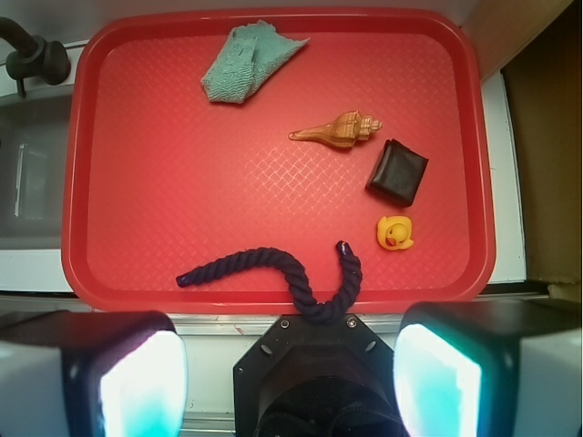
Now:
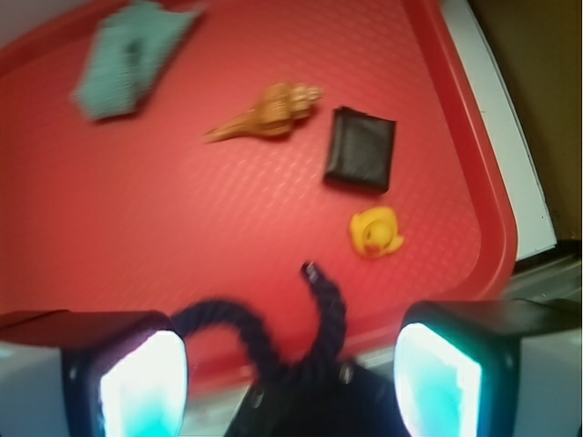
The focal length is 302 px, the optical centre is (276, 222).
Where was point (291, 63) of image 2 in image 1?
[364, 99]
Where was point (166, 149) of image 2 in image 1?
[259, 136]
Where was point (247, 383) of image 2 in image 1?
[279, 313]
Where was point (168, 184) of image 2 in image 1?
[254, 161]
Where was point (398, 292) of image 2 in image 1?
[400, 280]
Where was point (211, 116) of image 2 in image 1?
[298, 121]
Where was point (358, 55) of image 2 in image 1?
[413, 105]
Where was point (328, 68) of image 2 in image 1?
[389, 110]
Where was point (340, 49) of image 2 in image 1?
[401, 98]
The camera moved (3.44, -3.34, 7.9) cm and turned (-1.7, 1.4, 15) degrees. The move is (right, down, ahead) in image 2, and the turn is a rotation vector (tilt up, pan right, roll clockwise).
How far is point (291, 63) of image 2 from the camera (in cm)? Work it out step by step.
In image 1: (364, 99)
Lens distortion: small
Without the rotation = (364, 99) rotated by (1.7, -1.4, -15) degrees = (321, 71)
Shift in x = 321 - 291 = 30 px
Pixels from centre = 321 - 276 = 45 px
Depth = (focal length * move right - pixels from centre * move ahead) / shift = (302 * 3.44 - 45 * 7.9) / 30 = (1038.88 - 355.5) / 30 = 683.38 / 30 = 22.8 cm
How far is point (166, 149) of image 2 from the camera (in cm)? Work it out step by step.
In image 1: (259, 136)
Lens distortion: small
Without the rotation = (259, 136) rotated by (1.7, -1.4, -15) degrees = (228, 135)
Shift in x = 228 - 166 = 62 px
Pixels from centre = 228 - 276 = -48 px
Depth = (focal length * move right - pixels from centre * move ahead) / shift = (302 * 3.44 - (-48) * 7.9) / 62 = (1038.88 - (-379.2)) / 62 = 1418.08 / 62 = 22.9 cm
